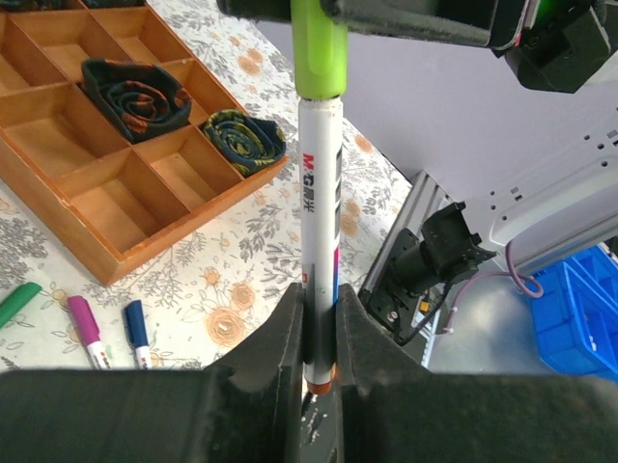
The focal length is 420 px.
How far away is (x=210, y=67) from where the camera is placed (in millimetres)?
618

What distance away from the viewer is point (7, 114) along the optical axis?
0.376 metres

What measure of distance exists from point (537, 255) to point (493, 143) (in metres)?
0.241

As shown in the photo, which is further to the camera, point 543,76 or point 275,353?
point 543,76

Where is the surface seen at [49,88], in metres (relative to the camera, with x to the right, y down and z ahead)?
(-0.236, -0.131, 0.387)

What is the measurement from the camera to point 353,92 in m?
0.810

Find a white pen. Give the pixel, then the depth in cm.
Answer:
(320,193), 9.9 cm

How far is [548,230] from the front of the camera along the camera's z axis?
0.766 m

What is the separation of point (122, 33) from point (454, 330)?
0.614 meters

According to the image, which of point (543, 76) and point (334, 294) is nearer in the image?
point (334, 294)

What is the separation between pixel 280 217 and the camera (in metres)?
0.540

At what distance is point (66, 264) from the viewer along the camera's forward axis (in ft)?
1.181

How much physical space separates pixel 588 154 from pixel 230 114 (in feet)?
1.294

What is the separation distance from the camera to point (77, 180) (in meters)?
0.373

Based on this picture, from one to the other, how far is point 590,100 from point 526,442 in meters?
0.816

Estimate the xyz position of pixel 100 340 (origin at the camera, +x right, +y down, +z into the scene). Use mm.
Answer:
(-167, 88, 338)

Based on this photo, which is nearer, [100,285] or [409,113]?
[100,285]

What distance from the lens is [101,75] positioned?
0.406 metres
